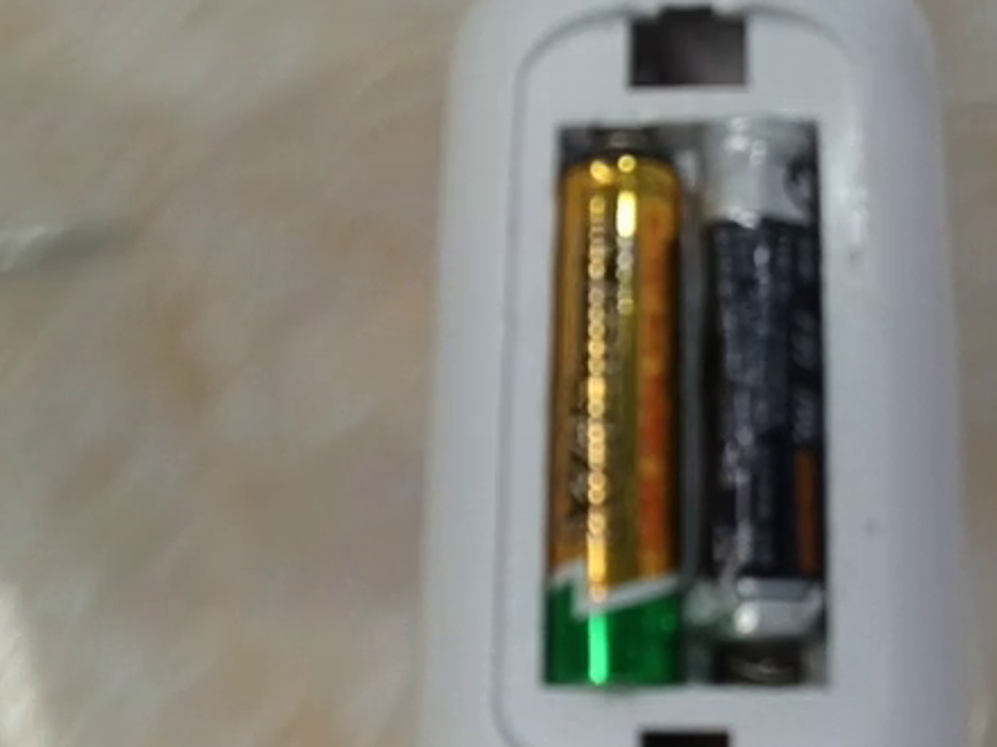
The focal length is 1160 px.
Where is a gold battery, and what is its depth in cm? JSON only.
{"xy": [614, 580], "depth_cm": 8.3}
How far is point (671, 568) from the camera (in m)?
0.084
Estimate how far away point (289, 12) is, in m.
0.273
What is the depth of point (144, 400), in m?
0.231
